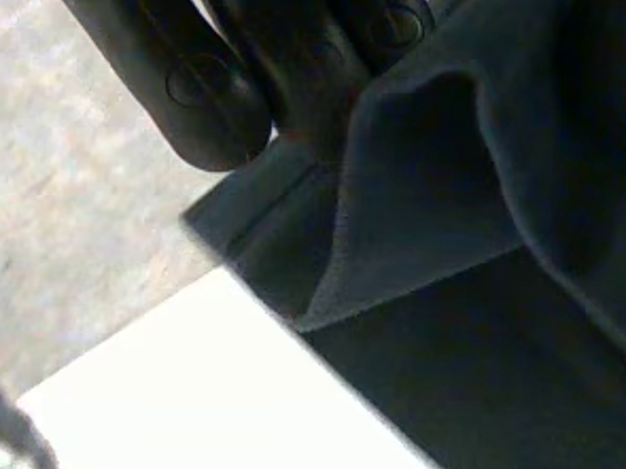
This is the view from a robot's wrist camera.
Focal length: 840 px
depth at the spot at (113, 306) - 72.2 centimeters
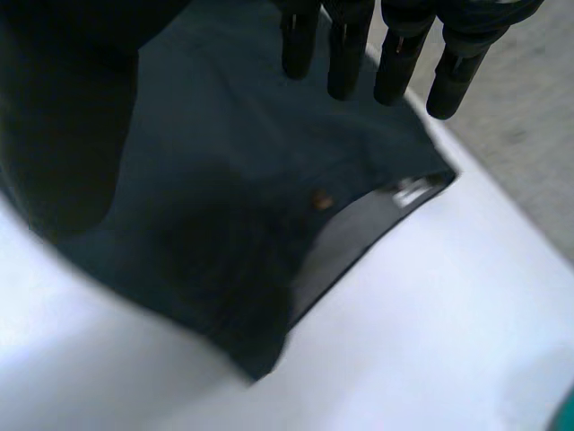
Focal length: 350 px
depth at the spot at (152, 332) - 23.0 centimeters
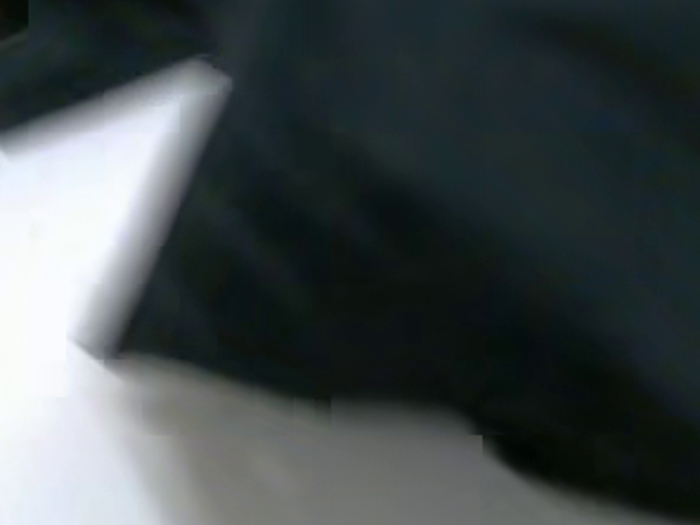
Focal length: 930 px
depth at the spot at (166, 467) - 27.0 centimeters
